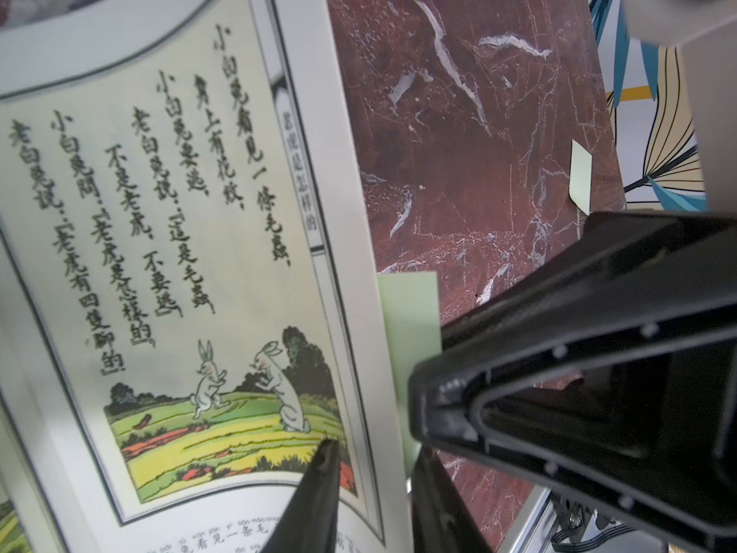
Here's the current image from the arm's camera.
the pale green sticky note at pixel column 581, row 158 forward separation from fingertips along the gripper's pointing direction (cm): 33.1
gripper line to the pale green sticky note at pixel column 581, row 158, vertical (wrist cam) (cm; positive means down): -3.7
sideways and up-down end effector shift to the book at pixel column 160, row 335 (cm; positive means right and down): [-7.4, -2.2]
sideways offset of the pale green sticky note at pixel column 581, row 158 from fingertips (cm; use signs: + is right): 25.4
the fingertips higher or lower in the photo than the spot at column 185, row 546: higher
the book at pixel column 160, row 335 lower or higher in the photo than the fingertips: higher
